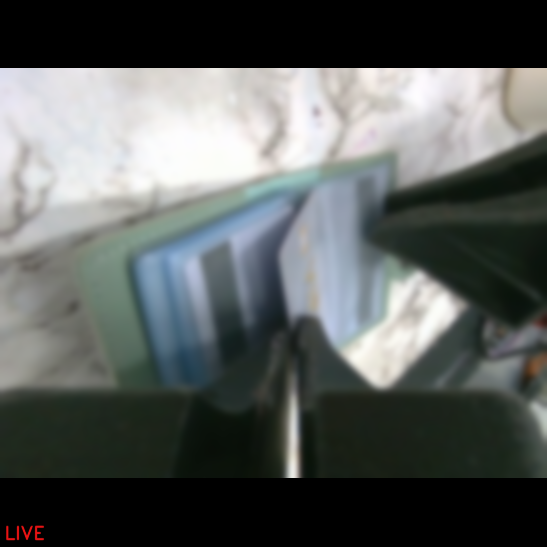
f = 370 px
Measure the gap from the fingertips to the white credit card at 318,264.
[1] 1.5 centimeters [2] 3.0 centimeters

2

